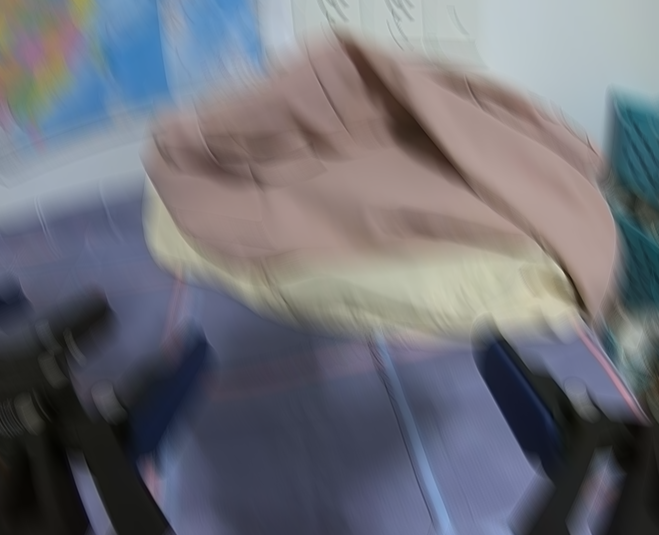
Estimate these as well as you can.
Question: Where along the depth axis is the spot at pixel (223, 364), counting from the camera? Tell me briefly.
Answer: Roughly 272mm.

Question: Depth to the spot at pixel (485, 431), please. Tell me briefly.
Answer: Roughly 189mm.

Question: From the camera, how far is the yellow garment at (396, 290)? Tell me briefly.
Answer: The yellow garment at (396, 290) sits about 243mm away.

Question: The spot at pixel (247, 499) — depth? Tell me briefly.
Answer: Its depth is about 177mm.

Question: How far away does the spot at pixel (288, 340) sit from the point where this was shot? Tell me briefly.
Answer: The camera is 287mm from the spot at pixel (288, 340).

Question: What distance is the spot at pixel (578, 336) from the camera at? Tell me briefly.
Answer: Its depth is about 224mm.

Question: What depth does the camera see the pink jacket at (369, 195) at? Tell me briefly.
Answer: 278mm from the camera.

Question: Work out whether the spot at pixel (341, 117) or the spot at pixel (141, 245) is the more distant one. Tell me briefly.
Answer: That would be the spot at pixel (141, 245).

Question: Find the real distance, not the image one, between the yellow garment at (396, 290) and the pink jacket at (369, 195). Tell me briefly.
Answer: It's about 87mm.

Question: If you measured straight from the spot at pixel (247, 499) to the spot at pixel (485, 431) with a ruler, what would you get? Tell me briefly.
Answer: My estimate is 164mm.

